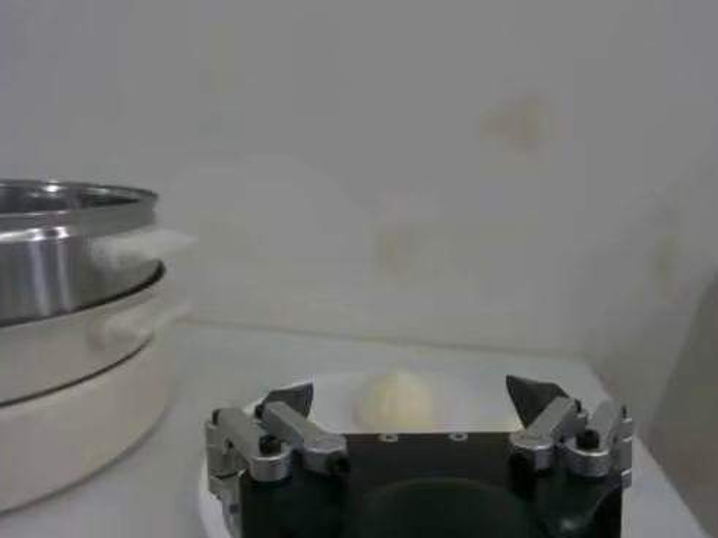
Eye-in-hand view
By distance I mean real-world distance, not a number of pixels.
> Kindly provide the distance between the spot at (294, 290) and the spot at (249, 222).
4.6 inches
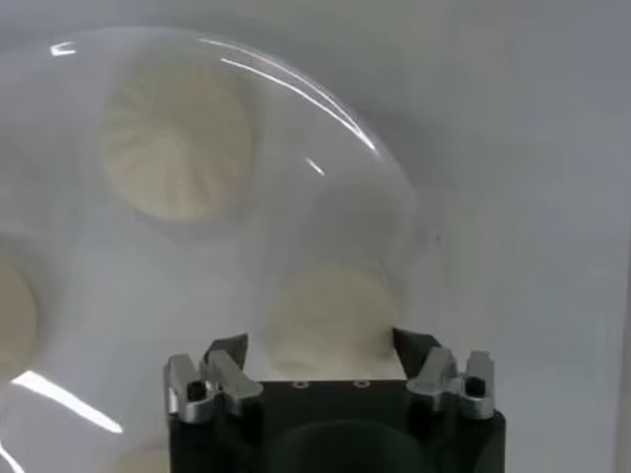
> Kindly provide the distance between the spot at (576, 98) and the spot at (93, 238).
12.9 inches
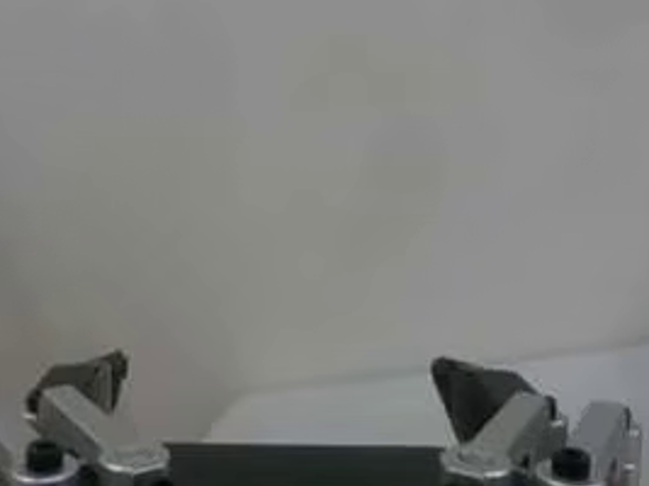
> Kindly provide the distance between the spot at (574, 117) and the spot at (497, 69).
2.8 inches
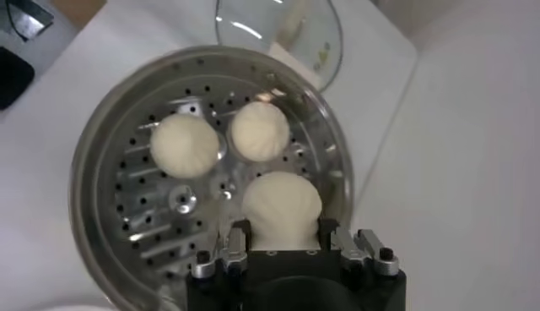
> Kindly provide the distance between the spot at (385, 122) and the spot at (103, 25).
23.2 inches
